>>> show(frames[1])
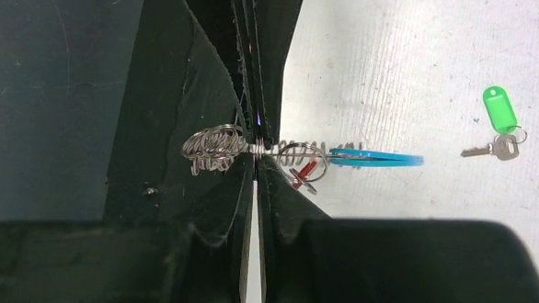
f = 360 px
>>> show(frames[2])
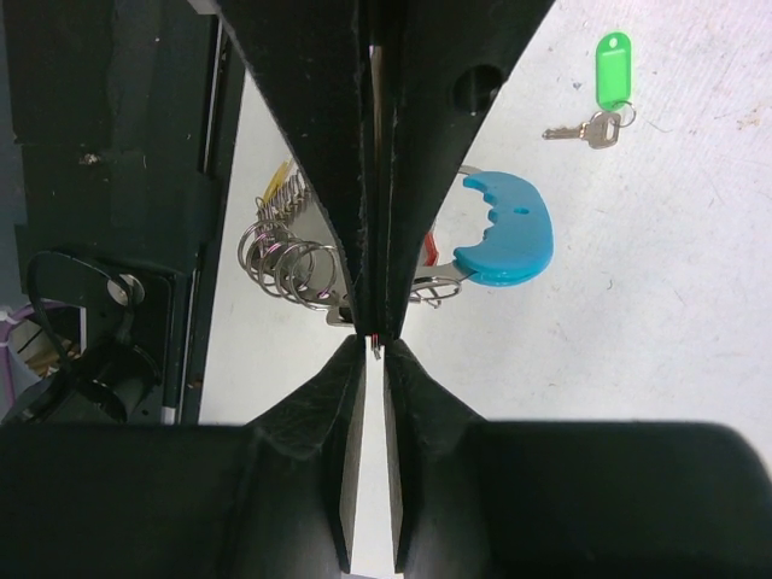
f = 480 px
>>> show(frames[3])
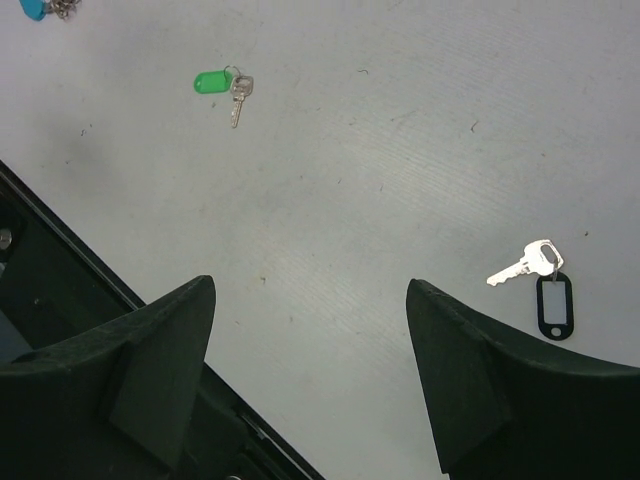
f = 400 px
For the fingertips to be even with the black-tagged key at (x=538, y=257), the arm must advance 91 millimetres.
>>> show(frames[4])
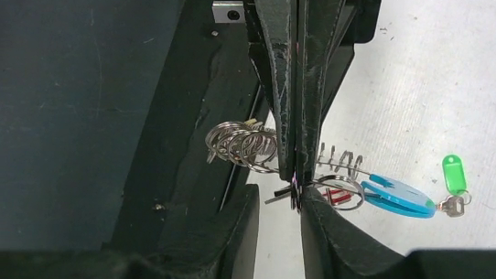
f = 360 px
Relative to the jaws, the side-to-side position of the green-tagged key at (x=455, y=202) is 206 millimetres to the right.
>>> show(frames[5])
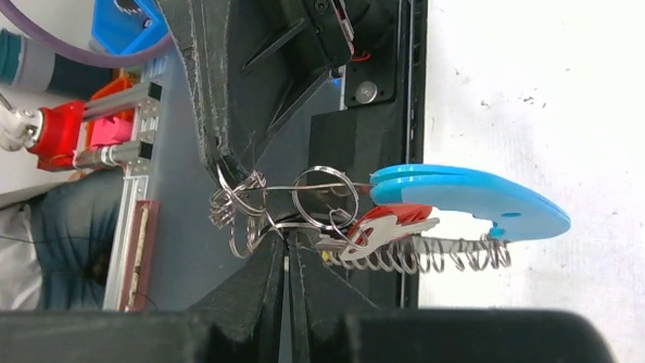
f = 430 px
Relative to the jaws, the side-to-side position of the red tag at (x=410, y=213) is 44 millimetres to the right.
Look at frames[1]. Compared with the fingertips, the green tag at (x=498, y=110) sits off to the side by 240 millimetres to the right.
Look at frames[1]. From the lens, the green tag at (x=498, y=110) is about 359 millimetres away.
